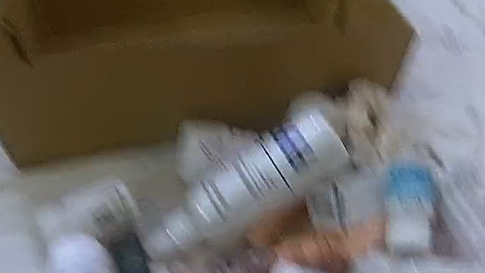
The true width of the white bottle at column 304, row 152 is three centimetres.
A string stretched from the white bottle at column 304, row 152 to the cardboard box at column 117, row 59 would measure twelve centimetres.
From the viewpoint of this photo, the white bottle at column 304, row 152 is twenty-one centimetres away.
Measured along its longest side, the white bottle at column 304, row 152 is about thirteen centimetres.
